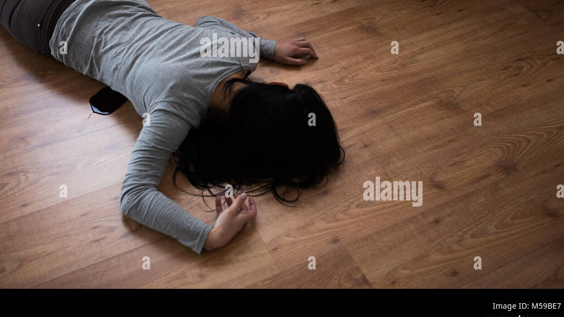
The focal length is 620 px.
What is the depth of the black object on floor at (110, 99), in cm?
168.1
